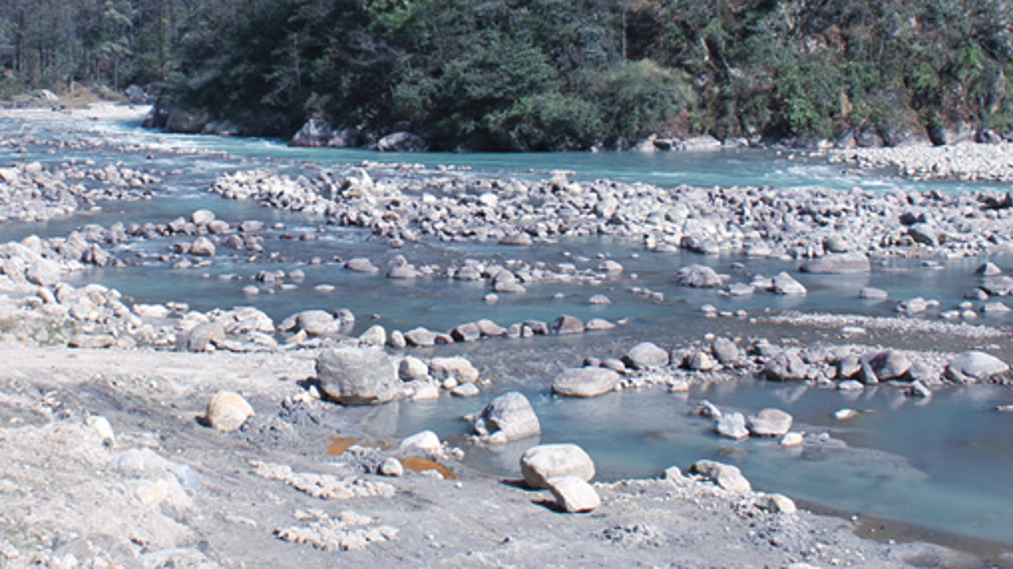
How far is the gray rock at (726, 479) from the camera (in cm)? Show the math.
Edges: (691, 467), (751, 484)
Physical span: about 37.5 cm
Apparent span = sqrt((751 - 691)^2 + (484 - 467)^2) = 62 px
Focal length: about 1220 px
Depth = focal length * physical span / apparent span = 1220 * 37.5 / 62 = 737.9 cm
